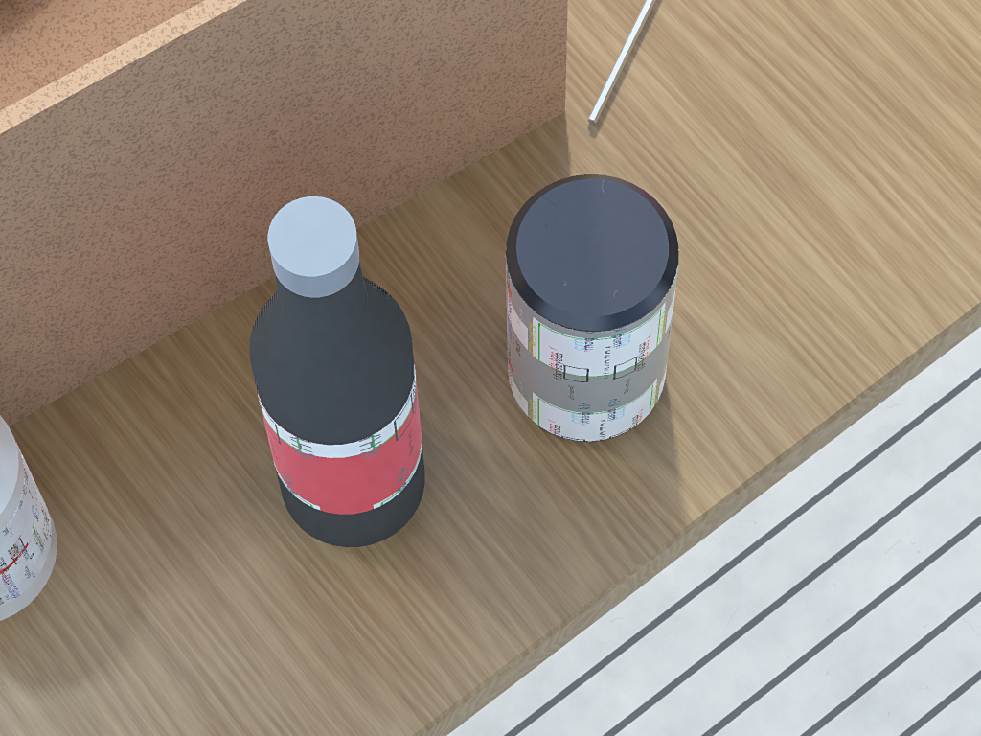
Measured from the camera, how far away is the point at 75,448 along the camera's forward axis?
3.778 feet

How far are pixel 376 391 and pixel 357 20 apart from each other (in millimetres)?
144

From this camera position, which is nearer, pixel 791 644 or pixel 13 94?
pixel 13 94

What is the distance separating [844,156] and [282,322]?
32.6 cm

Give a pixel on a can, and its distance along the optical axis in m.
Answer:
[589, 306], 1.040 m

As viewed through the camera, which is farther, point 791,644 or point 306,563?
point 791,644

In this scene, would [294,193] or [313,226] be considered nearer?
[313,226]

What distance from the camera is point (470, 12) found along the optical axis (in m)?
1.085

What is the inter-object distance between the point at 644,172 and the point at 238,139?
0.213 m

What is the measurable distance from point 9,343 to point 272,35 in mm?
178

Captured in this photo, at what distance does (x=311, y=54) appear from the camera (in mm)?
1040

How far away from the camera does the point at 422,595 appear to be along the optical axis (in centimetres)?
112.5

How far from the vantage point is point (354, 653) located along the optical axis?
3.660ft

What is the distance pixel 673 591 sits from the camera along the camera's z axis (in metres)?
1.948

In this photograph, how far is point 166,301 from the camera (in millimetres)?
1143

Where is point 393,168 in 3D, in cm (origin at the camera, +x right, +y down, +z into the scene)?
(-4.1, -8.4, 116.0)

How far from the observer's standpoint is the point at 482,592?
3.690 feet

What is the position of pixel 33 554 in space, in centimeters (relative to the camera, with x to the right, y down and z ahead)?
(-18.1, 7.4, 109.7)
